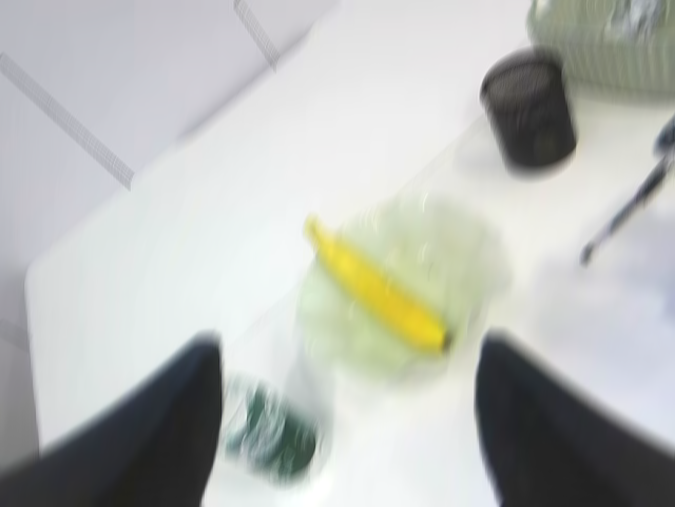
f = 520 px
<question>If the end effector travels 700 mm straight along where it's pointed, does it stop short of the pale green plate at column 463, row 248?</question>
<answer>No</answer>
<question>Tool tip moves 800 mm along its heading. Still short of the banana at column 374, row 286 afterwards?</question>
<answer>No</answer>
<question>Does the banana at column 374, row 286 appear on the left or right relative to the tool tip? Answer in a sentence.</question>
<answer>Relative to the gripper, the banana at column 374, row 286 is on the right.</answer>
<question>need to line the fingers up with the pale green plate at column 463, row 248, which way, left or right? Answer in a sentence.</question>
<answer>With respect to the fingers, the pale green plate at column 463, row 248 is located on the right.</answer>
